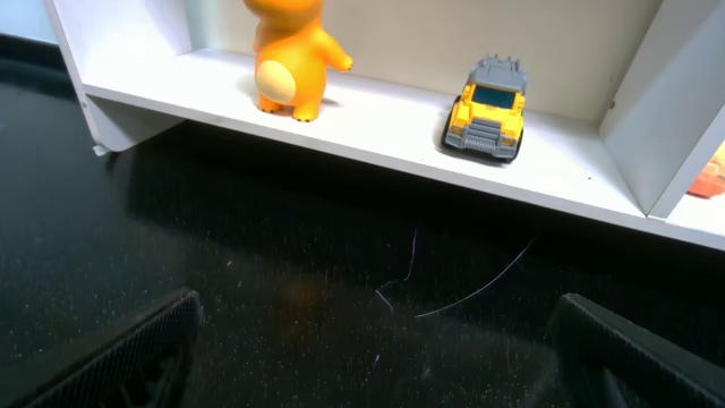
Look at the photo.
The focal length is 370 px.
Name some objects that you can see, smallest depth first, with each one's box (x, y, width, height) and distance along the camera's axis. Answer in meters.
1. yellow toy truck: [441, 56, 87, 107]; 0.283 m
2. orange toy: [689, 144, 36, 54]; 0.292 m
3. orange dinosaur figurine: [245, 0, 107, 122]; 0.308 m

